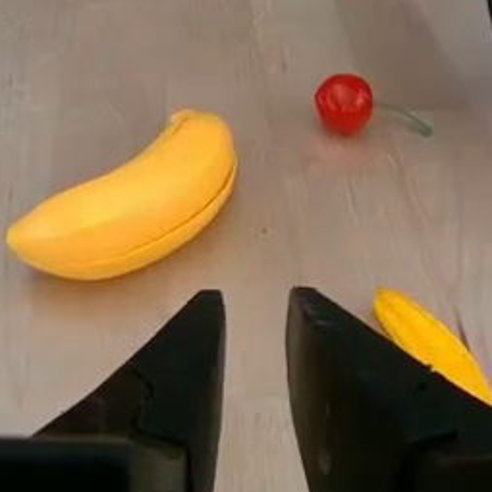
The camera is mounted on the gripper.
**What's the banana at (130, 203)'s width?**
Approximately 34 millimetres.

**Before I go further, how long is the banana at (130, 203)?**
Approximately 82 millimetres.

